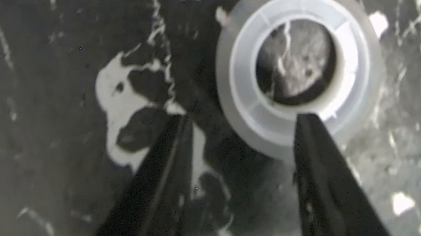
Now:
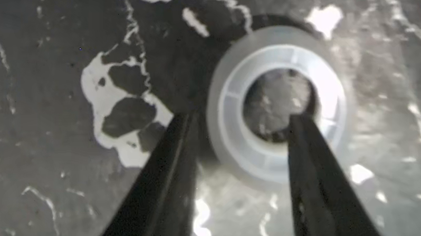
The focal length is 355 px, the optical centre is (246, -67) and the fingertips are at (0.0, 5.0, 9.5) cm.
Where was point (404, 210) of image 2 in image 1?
out of view
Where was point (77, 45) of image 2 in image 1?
[94, 43]
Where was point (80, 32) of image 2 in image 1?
[98, 28]
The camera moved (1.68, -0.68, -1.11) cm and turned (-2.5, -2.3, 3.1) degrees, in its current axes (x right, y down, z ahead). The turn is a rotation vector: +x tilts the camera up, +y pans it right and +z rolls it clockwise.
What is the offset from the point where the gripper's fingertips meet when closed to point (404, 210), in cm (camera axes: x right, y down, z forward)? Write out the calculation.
Match in image 1: out of view, so can't triangulate
Depth by eye: about 12.0 cm
Right of the camera: about 5.4 cm
Down from the camera: about 8.8 cm
From the fingertips = (right, down, depth) - fingertips = (5.4, 8.8, 12.0) - (0.0, 5.0, 9.5) = (5.4, 3.8, 2.5) cm
Between the fingers? no
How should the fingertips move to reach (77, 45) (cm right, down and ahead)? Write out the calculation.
Match in image 1: (94, 43)
Lens distortion: small
Corrected for the turn = (94, 43) rotated by (2.5, 2.3, -3.1) degrees = (118, 32)
Disparity in x = 118 - 77 = 41 px
Pixels from centre = 118 - 246 = -128 px
Depth = (focal length * move right - pixels from centre * move ahead) / disparity = (355 * 1.68 - (-128) * (-1.11)) / 41 = (596.4 - 142.08) / 41 = 454.32 / 41 = 11.1 cm
Right of the camera: about -5.3 cm
Down from the camera: about 3.3 cm
From the fingertips = (right, down, depth) - fingertips = (-5.3, 3.3, 11.1) - (0.0, 5.0, 9.5) = (-5.3, -1.7, 1.6) cm
Between the fingers? no
